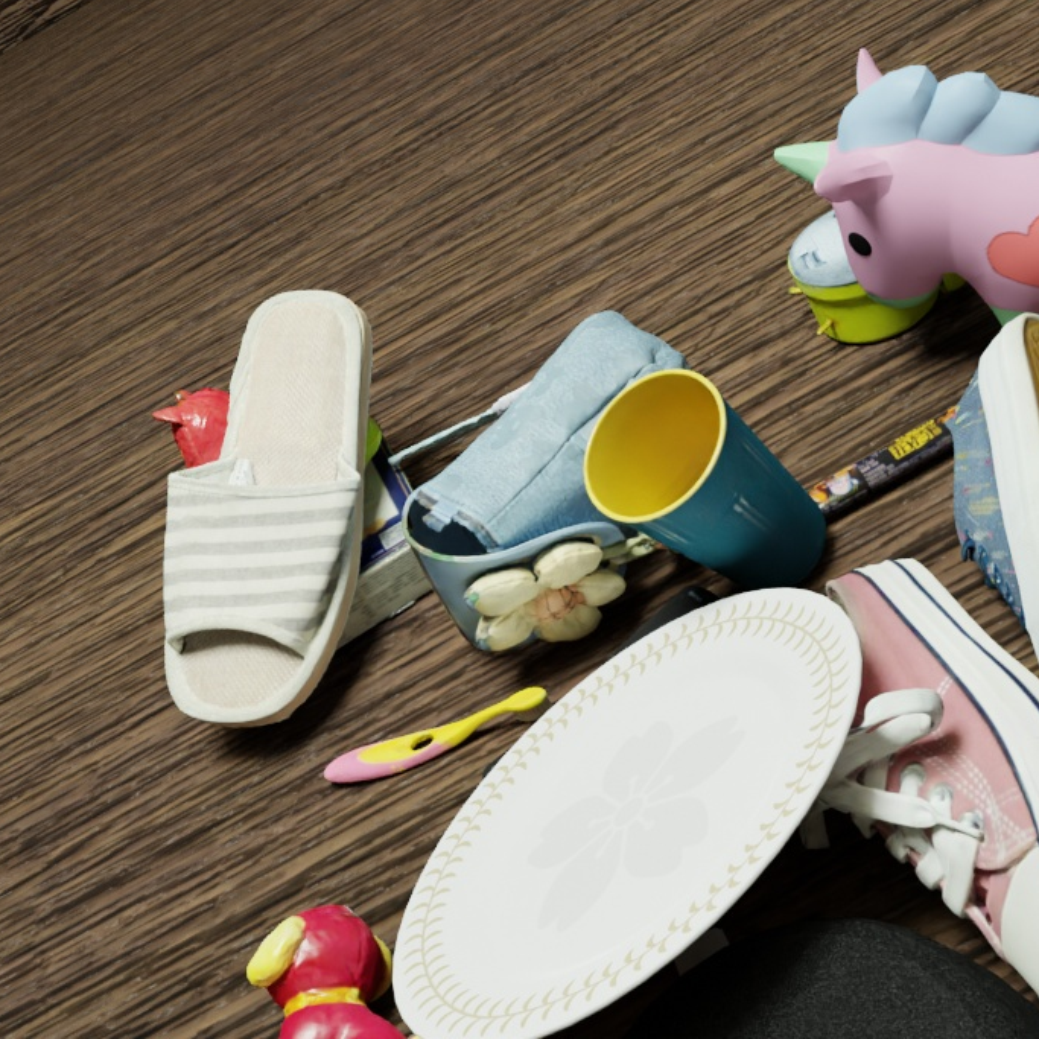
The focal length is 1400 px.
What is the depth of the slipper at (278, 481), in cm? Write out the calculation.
Edge pixels: (278, 293), (256, 726)
Real span across the line of sight ≈ 25.3 cm
Apparent span = √((278 − 256)² + (726 − 293)²) = 434 px
Distance from the camera = focal length × real span / apparent span = 1400 × 25.3 / 434 = 81.6 cm
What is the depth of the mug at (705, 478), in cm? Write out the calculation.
Edge pixels: (594, 427), (825, 547)
Real span across the line of sight ≈ 12.8 cm
Apparent span = √((825 − 594)² + (547 − 427)²) = 260 px
Distance from the camera = focal length × real span / apparent span = 1400 × 12.8 / 260 = 68.9 cm
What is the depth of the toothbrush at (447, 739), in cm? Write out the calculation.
Edge pixels: (325, 778), (546, 699)
Real span across the line of sight ≈ 12.4 cm
Apparent span = √((546 − 325)² + (778 − 699)²) = 235 px
Distance from the camera = focal length × real span / apparent span = 1400 × 12.4 / 235 = 73.9 cm
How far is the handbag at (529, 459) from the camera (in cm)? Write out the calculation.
Edge pixels: (433, 589), (683, 356)
Real span across the line of sight ≈ 18.4 cm
Apparent span = √((683 − 433)² + (589 − 356)²) = 342 px
Distance from the camera = focal length × real span / apparent span = 1400 × 18.4 / 342 = 75.3 cm
